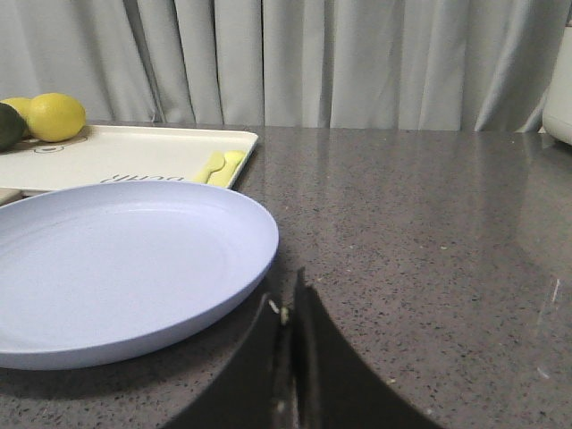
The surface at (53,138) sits 601 mm from the camera.
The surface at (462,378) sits 227 mm from the camera.
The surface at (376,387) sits 71 mm from the camera.
